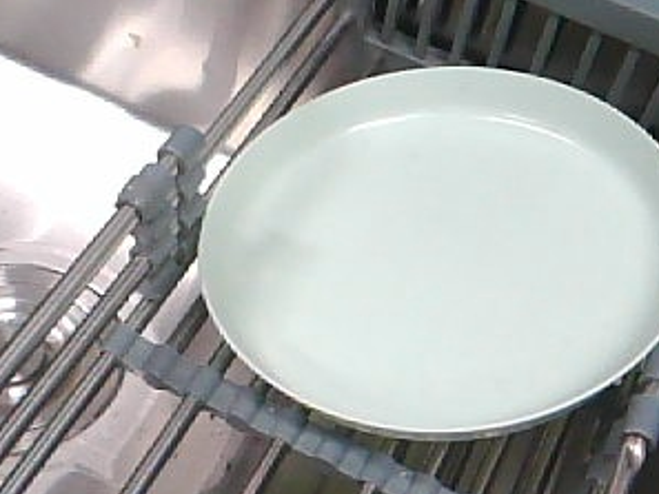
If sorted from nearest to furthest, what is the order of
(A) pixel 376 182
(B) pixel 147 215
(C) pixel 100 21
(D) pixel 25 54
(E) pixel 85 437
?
(B) pixel 147 215, (E) pixel 85 437, (A) pixel 376 182, (C) pixel 100 21, (D) pixel 25 54

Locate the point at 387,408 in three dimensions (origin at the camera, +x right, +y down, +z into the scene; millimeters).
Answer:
(20, 56, 375)

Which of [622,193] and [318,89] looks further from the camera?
[318,89]

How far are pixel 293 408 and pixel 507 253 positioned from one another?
0.101 m

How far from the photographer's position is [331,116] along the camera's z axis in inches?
18.11

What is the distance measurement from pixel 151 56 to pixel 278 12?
3.74 inches

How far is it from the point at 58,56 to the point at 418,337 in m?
0.334

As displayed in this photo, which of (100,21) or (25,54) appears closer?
(100,21)

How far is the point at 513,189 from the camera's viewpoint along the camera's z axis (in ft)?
1.436

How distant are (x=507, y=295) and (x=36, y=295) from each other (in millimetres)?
270

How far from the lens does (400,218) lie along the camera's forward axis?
437mm

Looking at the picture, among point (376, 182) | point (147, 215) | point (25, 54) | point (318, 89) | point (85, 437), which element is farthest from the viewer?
point (25, 54)

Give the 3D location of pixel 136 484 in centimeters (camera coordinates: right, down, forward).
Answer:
(-6.6, 8.1, 37.4)

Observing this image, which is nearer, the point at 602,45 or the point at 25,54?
the point at 602,45

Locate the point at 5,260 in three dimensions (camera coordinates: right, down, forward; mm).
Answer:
(-168, 8, 582)

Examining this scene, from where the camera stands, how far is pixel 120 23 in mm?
597

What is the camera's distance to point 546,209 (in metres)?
0.429

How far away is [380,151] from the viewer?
457mm

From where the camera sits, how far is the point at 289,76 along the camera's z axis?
0.473 meters

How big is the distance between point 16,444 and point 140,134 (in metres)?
0.317

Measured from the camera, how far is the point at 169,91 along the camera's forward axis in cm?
61.4

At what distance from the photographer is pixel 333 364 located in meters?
0.393

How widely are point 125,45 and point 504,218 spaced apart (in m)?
0.270
